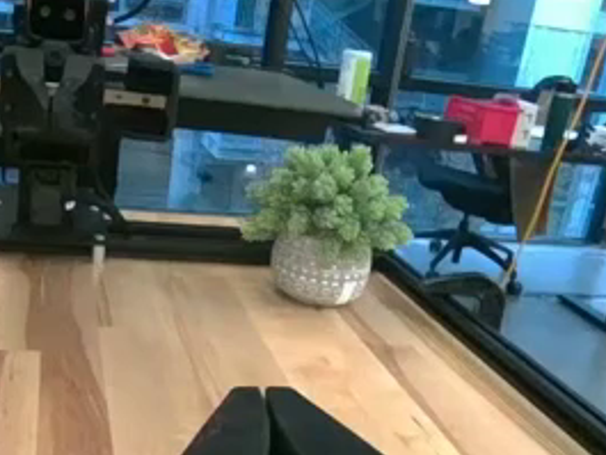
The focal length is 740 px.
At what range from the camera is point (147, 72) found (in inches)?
22.98

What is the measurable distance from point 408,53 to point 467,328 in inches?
130.05

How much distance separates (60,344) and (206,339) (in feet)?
0.378

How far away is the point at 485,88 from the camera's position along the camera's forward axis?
3974 millimetres

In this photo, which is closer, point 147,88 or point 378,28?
point 147,88

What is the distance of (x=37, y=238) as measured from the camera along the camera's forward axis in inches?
27.12

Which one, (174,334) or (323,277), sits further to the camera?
(323,277)

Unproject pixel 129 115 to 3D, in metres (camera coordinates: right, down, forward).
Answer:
(-0.139, -0.089, 0.584)

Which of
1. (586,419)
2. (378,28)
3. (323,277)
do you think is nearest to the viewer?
(586,419)

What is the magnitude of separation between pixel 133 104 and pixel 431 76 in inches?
135.67

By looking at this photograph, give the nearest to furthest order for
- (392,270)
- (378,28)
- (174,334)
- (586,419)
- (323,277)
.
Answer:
1. (586,419)
2. (174,334)
3. (323,277)
4. (392,270)
5. (378,28)

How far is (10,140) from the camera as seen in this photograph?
0.687 meters

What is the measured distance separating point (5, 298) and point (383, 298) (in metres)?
0.360

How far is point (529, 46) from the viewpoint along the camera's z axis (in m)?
3.986

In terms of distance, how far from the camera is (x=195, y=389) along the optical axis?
49.6 centimetres

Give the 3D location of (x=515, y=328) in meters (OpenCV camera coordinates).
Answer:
(0.849, 0.415, 3.127)

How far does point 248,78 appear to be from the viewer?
1360 mm

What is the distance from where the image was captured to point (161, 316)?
607 mm

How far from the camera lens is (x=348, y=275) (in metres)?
0.669

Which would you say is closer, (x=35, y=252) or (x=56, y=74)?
(x=56, y=74)

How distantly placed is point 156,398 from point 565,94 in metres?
2.582

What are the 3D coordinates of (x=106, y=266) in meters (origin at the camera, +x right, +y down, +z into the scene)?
(-0.191, 0.037, 0.700)

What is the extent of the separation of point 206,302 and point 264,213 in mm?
96
